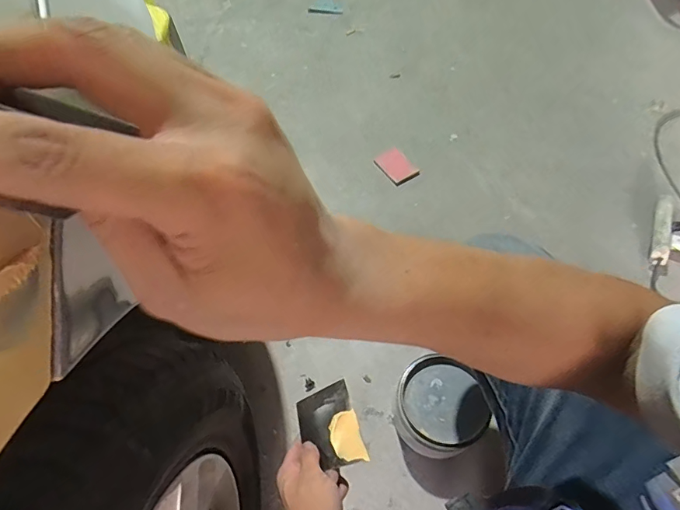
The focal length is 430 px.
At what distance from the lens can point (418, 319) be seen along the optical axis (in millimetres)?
200

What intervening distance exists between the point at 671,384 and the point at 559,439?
24.6cm

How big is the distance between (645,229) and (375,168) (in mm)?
611

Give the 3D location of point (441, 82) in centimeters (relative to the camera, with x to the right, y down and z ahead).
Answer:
(29.3, -49.8, 125.1)

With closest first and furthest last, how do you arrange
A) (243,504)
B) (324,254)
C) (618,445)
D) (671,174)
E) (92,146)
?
(92,146) < (324,254) < (618,445) < (243,504) < (671,174)

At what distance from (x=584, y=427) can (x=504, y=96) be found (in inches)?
40.32

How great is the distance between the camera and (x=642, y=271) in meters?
0.935

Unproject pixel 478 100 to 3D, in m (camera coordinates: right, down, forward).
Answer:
(0.382, -0.426, 1.193)

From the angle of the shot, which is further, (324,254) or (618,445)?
(618,445)

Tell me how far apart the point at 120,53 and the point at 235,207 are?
52 mm

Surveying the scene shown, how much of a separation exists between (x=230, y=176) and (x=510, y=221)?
37.65 inches

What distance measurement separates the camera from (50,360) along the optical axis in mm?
178

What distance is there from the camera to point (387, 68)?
1274 mm

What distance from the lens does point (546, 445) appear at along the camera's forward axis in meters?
0.451

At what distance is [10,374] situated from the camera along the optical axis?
0.157m

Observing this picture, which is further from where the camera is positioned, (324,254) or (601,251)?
(601,251)

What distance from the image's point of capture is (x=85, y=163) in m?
0.103

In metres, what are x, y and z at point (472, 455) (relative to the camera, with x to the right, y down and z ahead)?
(0.217, 0.327, 0.707)

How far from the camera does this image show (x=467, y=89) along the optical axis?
1211mm

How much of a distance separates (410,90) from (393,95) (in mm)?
54

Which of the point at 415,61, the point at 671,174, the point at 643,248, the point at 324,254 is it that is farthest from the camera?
the point at 415,61

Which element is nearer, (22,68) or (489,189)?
(22,68)

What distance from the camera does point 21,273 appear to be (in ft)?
0.525
